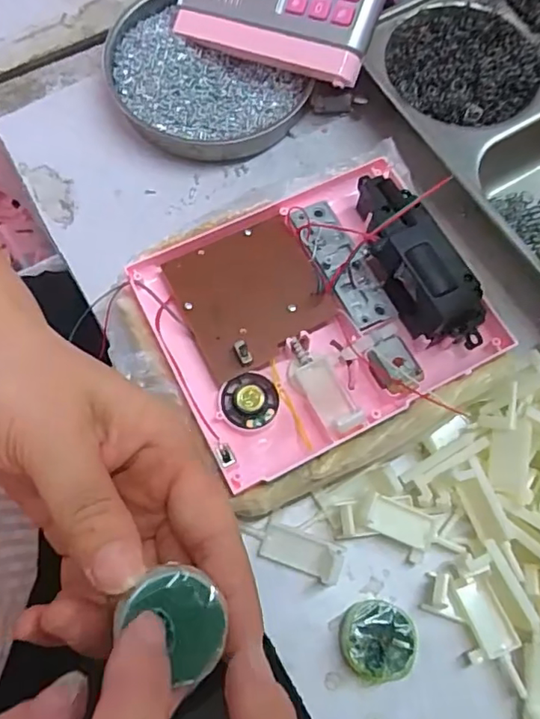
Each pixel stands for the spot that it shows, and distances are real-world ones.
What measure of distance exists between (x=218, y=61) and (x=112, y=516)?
0.32 meters

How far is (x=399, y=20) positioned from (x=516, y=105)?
0.313 ft

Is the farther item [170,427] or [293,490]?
[293,490]

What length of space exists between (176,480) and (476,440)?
0.547ft

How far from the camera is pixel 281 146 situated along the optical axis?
0.37m

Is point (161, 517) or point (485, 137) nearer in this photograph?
point (161, 517)

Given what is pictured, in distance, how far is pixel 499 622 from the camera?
272mm

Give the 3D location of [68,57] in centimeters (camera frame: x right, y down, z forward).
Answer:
(-14.1, -21.1, 38.9)

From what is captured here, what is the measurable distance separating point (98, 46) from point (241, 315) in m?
0.24

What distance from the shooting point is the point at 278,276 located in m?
0.30

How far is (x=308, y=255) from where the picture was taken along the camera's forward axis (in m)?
0.30

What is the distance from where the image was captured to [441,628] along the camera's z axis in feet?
0.93

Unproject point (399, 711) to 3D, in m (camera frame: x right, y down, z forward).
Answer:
(0.061, 0.165, 0.270)

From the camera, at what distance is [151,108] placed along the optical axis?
35.8 centimetres

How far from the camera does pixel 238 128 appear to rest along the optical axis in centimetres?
35.7

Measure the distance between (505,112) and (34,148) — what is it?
0.30m

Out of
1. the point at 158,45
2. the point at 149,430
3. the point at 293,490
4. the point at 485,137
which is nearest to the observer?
the point at 149,430

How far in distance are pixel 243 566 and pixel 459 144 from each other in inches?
10.83

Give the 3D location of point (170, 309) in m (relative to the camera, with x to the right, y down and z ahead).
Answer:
(-0.053, -0.026, 0.297)

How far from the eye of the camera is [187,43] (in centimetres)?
36.9

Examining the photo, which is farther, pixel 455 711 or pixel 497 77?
pixel 497 77

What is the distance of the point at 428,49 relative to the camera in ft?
1.19

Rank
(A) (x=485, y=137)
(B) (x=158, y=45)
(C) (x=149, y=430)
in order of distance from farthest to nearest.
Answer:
(B) (x=158, y=45)
(A) (x=485, y=137)
(C) (x=149, y=430)
